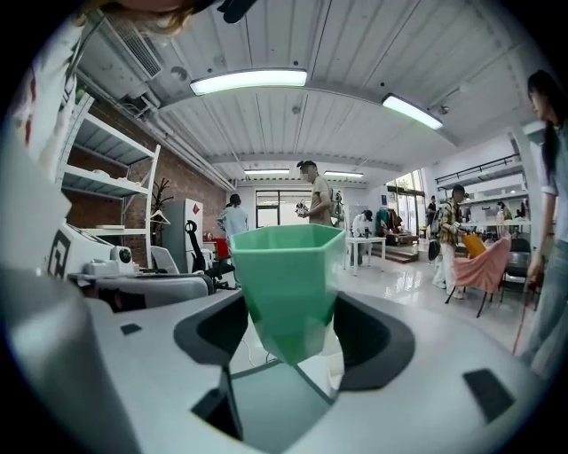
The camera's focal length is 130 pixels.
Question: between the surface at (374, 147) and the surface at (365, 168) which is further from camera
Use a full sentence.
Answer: When the surface at (374, 147) and the surface at (365, 168) are compared by camera distance, the farther is the surface at (365, 168).

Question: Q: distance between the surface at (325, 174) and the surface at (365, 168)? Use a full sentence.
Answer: The 3D distance between the surface at (325, 174) and the surface at (365, 168) comes to 4.5 ft.

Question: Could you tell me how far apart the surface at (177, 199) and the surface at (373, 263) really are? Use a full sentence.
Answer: Going straight from the surface at (177, 199) to the surface at (373, 263) covers 16.6 ft.

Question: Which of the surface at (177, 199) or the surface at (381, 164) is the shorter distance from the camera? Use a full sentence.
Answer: Weighing the surface at (177, 199) against the surface at (381, 164) for camera distance, the nearer is the surface at (177, 199).

